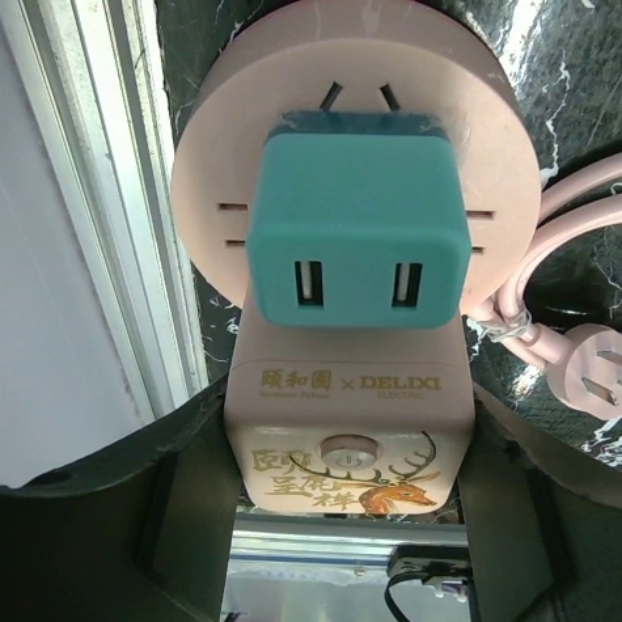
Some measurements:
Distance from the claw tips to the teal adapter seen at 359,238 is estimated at 0.07 m.
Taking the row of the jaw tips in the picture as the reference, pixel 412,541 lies below it.
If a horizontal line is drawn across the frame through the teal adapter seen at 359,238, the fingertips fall below it.
